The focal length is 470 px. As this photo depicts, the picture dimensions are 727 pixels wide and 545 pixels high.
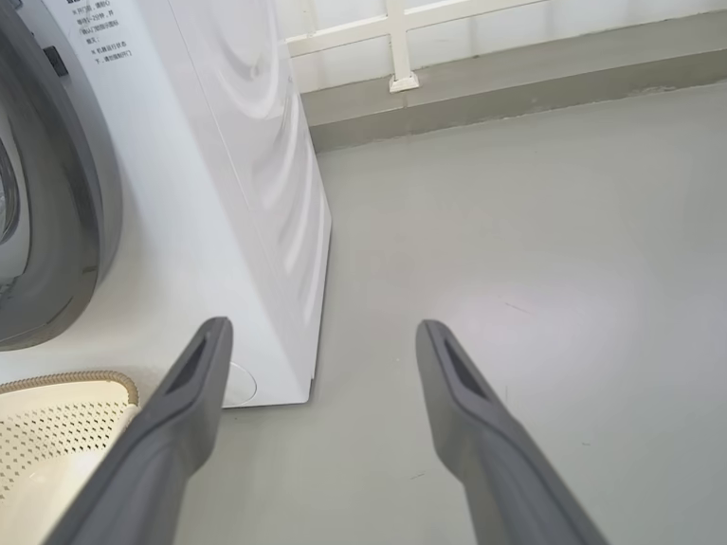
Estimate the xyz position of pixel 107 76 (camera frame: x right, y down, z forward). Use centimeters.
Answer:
(-18.1, -13.9, 30.1)

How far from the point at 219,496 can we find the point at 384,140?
2.739ft

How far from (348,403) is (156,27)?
0.443m

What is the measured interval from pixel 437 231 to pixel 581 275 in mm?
229

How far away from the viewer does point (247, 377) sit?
1.721 feet

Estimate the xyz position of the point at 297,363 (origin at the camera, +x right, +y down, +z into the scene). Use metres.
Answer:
(-0.076, 0.104, 0.529)

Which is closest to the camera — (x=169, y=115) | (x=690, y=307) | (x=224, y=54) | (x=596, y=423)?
(x=169, y=115)

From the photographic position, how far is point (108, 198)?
337 mm

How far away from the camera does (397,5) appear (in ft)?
3.211

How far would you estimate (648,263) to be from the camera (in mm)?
648

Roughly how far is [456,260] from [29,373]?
23.91 inches

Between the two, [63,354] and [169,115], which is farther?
[63,354]

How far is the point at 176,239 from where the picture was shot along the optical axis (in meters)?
0.393

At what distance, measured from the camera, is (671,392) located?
1.663ft

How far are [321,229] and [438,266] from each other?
0.191m

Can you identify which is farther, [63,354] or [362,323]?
[362,323]

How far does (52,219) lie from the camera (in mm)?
332

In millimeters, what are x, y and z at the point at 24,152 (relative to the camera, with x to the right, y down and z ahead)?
(-233, -83, 287)

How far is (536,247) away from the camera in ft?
2.352

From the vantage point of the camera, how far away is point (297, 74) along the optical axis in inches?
43.90

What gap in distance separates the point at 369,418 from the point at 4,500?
0.479m

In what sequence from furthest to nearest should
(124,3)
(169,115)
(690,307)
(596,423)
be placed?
1. (690,307)
2. (596,423)
3. (169,115)
4. (124,3)

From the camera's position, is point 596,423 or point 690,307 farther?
point 690,307
